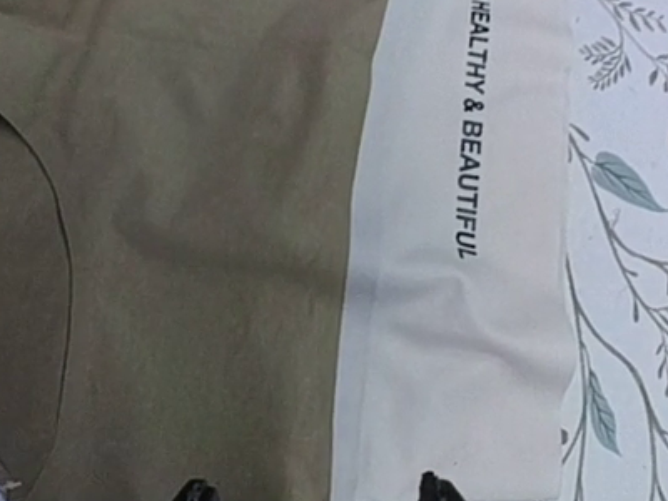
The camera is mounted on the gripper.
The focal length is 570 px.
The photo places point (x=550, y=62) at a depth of 19 centimetres.
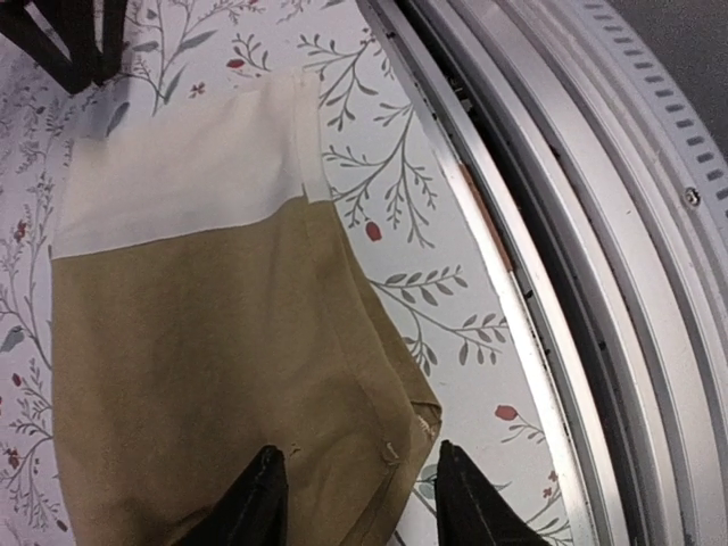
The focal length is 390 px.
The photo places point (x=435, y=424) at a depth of 13 centimetres.
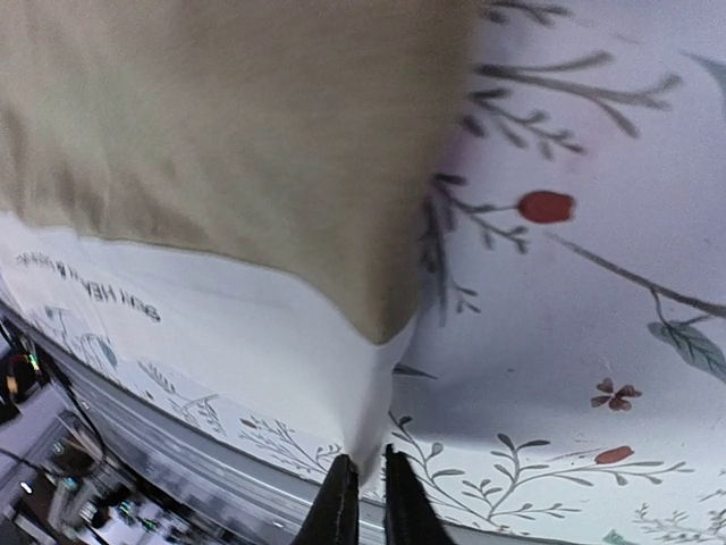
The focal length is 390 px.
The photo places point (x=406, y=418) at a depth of 9 centimetres.
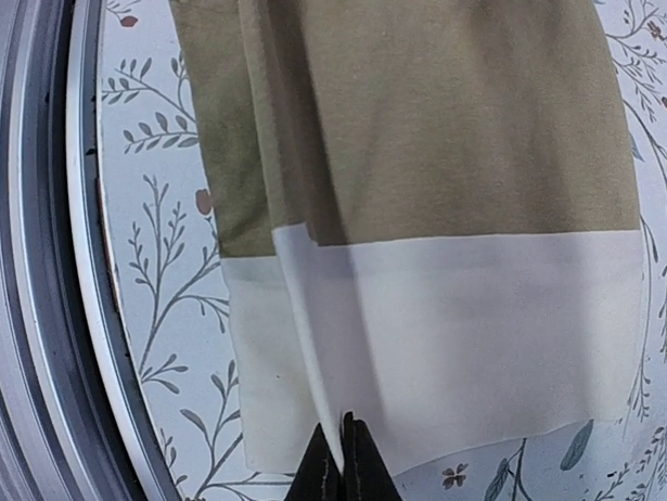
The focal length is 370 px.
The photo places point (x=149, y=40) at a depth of 11 centimetres.
